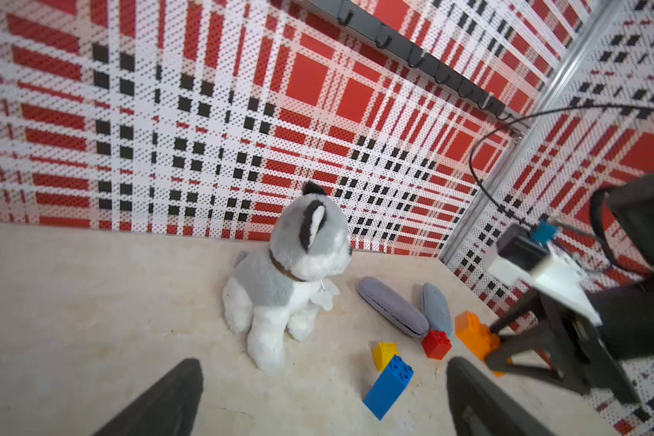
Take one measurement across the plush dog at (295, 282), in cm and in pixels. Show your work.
True span ~ 13.4 cm
Endpoints: (256, 249), (329, 310)
Span in the image = sqrt((329 - 256)**2 + (310 - 249)**2) = 95 px
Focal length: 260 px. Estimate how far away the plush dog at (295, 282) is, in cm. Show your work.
Distance from the camera = focal length * true span / span in the image = 260 * 13.4 / 95 = 36.7 cm
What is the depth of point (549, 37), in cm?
63.5
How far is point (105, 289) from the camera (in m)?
0.367
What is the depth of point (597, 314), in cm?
22.6
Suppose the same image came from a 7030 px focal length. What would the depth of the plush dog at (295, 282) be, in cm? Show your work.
Distance from the camera = focal length * true span / span in the image = 7030 * 13.4 / 95 = 991.6 cm
